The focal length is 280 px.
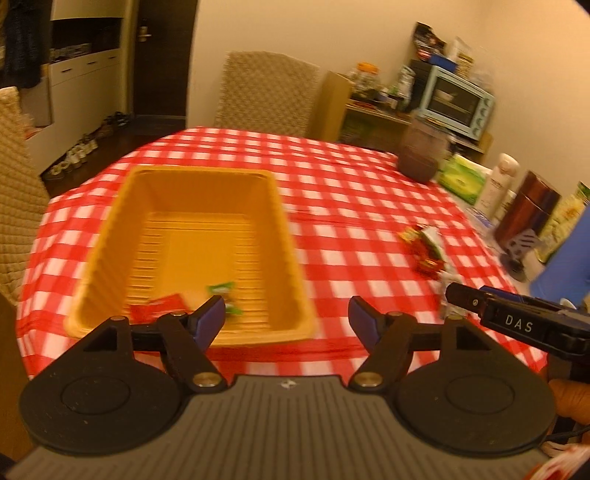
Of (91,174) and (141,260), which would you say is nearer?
(141,260)

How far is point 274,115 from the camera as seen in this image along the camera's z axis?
4.012ft

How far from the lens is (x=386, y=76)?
4.297ft

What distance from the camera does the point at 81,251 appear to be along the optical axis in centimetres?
29.5

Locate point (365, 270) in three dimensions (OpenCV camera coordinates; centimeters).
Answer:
(11.1, 5.3, 37.8)

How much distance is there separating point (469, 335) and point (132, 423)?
0.102 meters

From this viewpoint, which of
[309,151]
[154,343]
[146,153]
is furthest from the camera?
[309,151]

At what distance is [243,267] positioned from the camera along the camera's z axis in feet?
1.115

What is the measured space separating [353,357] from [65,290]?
345 mm

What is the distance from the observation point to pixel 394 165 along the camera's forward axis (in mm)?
726

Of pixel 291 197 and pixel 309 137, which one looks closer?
pixel 291 197

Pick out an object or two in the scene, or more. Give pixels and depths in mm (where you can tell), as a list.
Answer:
- ribbed orange plastic tray (192, 236): 362 mm
- small green-and-white wrapped candy (221, 290)
- red foil packet (159, 307): 239 mm

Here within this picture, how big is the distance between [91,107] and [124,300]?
8.899ft

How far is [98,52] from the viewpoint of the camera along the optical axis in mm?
1712

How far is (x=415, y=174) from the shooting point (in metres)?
0.661

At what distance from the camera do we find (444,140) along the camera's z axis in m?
0.604

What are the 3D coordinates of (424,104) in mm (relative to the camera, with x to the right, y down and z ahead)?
(684, -641, 1141)

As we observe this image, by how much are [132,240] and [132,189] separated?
0.071 m
